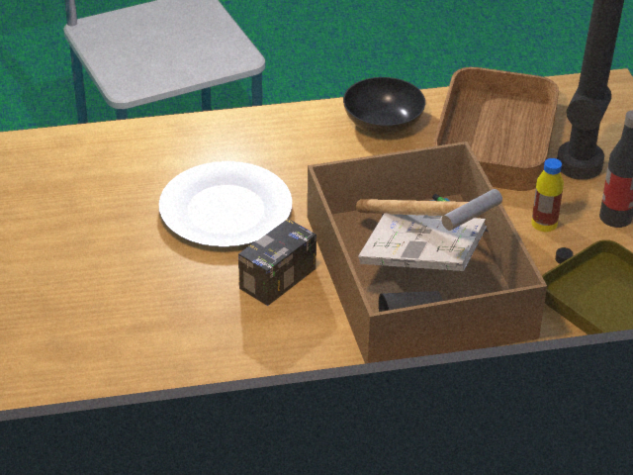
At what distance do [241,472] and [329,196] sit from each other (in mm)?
634

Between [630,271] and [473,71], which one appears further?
[473,71]

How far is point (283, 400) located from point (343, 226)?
1.974 ft

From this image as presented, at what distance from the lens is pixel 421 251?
8.244 feet

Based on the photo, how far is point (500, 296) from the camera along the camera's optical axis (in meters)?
2.441

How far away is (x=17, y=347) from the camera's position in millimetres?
2501

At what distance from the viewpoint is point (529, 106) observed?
3.030 meters

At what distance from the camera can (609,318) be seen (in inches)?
101.08

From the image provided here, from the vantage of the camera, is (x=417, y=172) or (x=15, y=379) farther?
(x=417, y=172)

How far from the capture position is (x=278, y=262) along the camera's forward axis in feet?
8.356

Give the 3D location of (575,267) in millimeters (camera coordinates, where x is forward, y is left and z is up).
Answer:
(2664, -457, -53)

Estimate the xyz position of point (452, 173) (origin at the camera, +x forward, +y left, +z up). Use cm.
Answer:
(277.8, -25.0, 11.7)

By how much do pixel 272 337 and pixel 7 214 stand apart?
1.918 ft

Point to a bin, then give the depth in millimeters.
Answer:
(501, 123), 2986 millimeters

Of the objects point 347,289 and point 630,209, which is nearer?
point 347,289

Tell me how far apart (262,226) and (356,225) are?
0.171 metres

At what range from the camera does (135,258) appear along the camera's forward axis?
8.768 feet

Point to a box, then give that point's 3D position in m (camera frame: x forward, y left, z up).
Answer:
(277, 261), at (2.548, 0.066, -0.041)

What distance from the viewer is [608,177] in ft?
8.867
